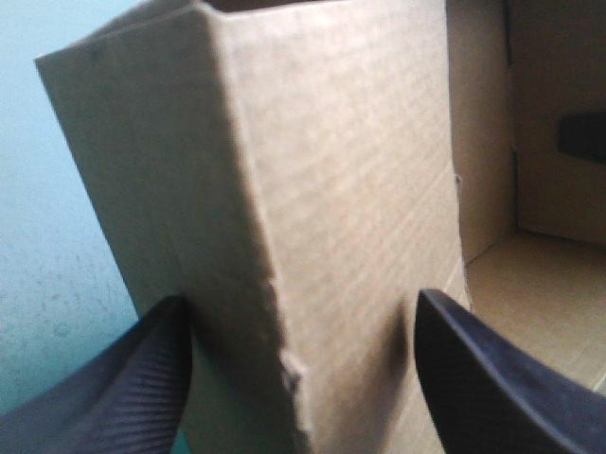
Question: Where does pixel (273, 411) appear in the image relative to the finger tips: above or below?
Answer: below

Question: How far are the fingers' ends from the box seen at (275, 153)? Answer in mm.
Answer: 57 millimetres

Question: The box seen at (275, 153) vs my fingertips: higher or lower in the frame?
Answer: higher

